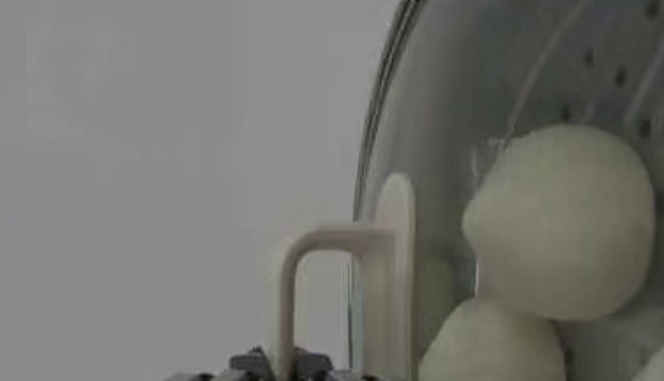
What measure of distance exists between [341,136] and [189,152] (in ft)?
0.436

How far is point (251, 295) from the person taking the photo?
0.493 m

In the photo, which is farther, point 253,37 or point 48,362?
point 253,37

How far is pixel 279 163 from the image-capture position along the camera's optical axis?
1.653 ft

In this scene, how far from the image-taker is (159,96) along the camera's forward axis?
493 millimetres

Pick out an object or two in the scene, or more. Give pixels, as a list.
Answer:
- glass cover (569, 101)
- steamed baozi (567, 221)

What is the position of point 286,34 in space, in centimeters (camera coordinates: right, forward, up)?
(-4.2, 52.4, 13.9)

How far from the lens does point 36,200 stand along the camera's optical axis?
1.533 feet

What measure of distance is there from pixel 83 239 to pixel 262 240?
15.3 cm

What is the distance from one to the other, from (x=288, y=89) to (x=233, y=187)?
10.0 centimetres

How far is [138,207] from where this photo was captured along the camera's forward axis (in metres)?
0.481

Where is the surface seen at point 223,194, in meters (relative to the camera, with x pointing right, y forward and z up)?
(-0.094, 0.494, -0.004)

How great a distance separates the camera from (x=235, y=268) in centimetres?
49.2

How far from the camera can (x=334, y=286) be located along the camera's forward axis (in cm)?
51.7

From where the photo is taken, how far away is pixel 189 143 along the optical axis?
0.493m

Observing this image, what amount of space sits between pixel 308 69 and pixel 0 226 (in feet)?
0.982
